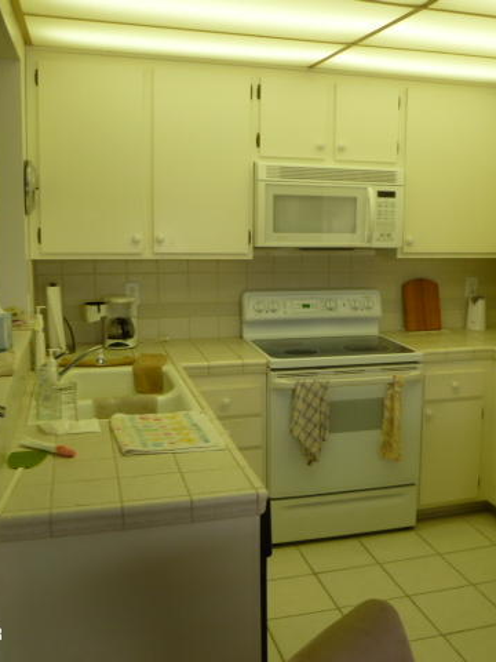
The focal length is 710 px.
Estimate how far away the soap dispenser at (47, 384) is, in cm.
223.0
